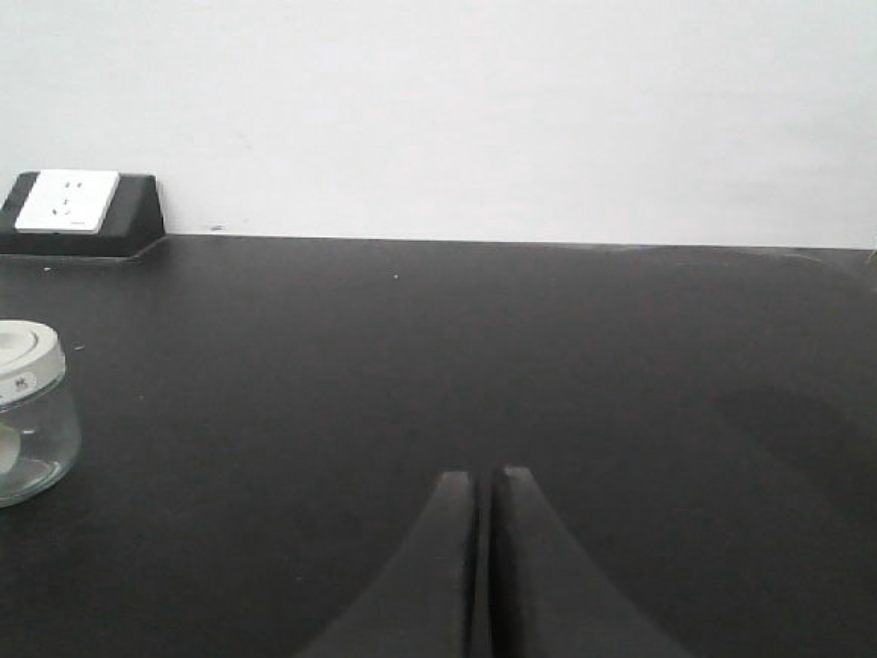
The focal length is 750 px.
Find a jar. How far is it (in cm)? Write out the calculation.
Pixel: (38, 416)
Edges: (40, 324), (40, 490)
Span in the image = 490 − 324 = 166 px
Actual span ≈ 9.1 cm
Depth = focal length × actual span / span in the image = 750 × 9.1 / 166 = 41.1 cm
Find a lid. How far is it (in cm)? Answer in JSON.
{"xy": [32, 356], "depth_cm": 39.3}
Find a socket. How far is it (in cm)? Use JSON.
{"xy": [68, 200], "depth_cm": 81.1}
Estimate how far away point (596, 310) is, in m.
0.69
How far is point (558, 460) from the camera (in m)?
0.47
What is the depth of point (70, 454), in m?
0.42
